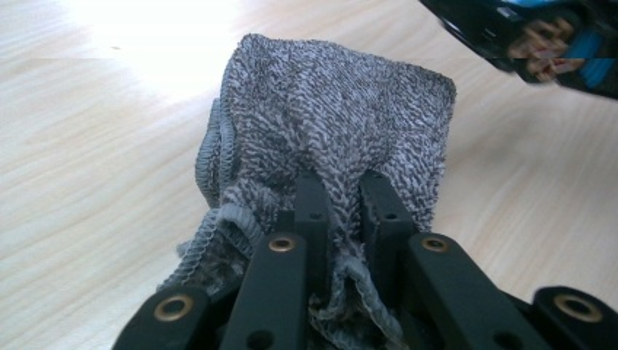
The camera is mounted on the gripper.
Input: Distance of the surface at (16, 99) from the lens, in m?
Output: 0.189 m
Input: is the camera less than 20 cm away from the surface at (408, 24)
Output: no
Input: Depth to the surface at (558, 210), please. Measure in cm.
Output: 18.9 cm
